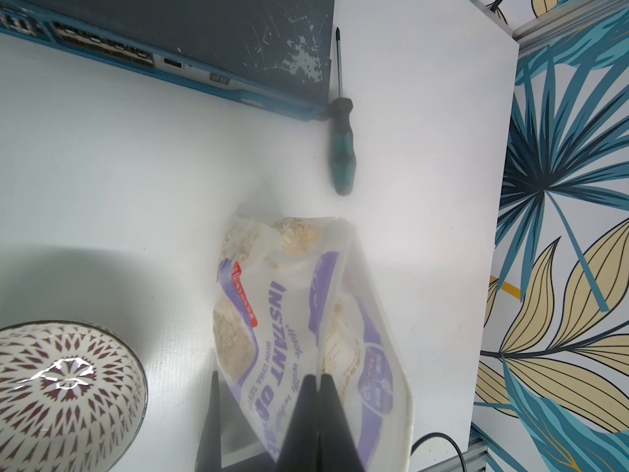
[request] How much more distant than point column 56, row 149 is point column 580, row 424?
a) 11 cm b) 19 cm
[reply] b
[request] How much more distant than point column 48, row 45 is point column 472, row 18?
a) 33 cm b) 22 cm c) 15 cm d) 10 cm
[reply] b
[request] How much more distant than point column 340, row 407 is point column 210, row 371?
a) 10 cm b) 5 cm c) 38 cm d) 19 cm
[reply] d
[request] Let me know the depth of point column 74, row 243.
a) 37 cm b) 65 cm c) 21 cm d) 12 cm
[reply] c
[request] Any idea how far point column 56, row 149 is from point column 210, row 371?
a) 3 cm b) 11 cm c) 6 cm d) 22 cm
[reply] d
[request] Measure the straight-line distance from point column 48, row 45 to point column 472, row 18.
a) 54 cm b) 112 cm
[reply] a
